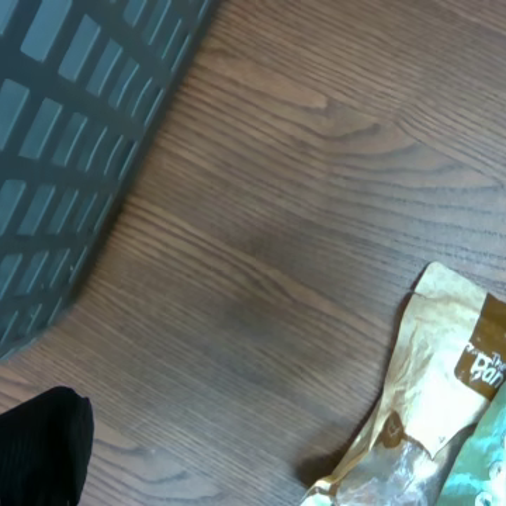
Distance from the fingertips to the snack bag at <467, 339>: nine inches.
